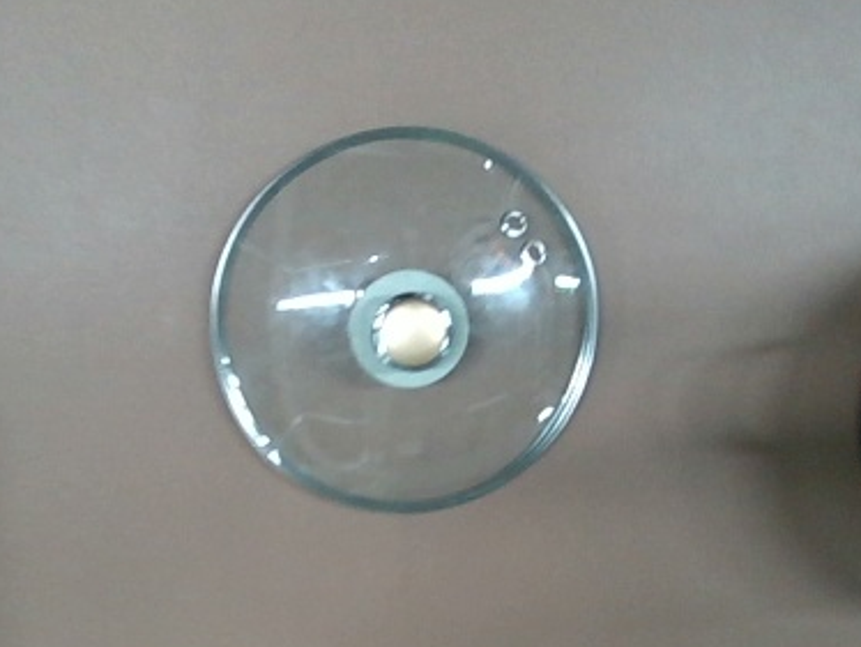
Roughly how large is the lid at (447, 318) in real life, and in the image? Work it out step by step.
Actual span ≈ 24.1 cm
Opposite edges: (212, 318), (597, 318)
Apparent span = 597 - 212 = 385 px
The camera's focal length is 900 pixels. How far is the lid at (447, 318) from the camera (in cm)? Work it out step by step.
Distance = focal length × actual span / apparent span = 900 × 24.1 / 385 = 56.3 cm
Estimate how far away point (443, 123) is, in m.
0.539
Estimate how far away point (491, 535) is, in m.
0.588
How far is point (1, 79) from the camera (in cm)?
53.3
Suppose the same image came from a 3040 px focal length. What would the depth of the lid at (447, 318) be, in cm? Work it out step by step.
Distance = focal length × actual span / apparent span = 3040 × 24.1 / 385 = 190.3 cm
